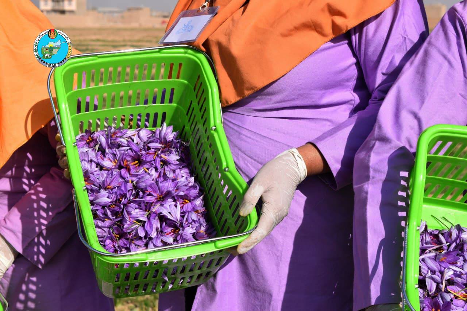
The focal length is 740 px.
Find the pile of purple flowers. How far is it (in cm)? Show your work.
Position in the image: (141, 189)
Opposite edges: (86, 129), (184, 242)
Size in pixels = √((184 − 86)² + (242 − 129)²) = 150 px
Real size ≈ 22.5 cm
Depth = focal length × real size ÷ size in pixels = 740 × 22.5 ÷ 150 = 111.0 cm
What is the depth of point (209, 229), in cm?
112.5
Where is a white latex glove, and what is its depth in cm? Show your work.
Position in the image: (272, 194)
Opposite edges: (240, 253), (295, 149)
Size in pixels = √((295 − 240)² + (253 − 149)²) = 118 px
Real size ≈ 16.7 cm
Depth = focal length × real size ÷ size in pixels = 740 × 16.7 ÷ 118 = 104.7 cm
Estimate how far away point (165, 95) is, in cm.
122.6
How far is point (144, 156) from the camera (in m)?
1.158
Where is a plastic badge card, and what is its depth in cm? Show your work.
Position in the image: (188, 26)
Opposite edges: (159, 44), (218, 6)
Size in pixels = √((218 − 159)² + (44 − 6)²) = 70 px
Real size ≈ 11.1 cm
Depth = focal length × real size ÷ size in pixels = 740 × 11.1 ÷ 70 = 117.3 cm
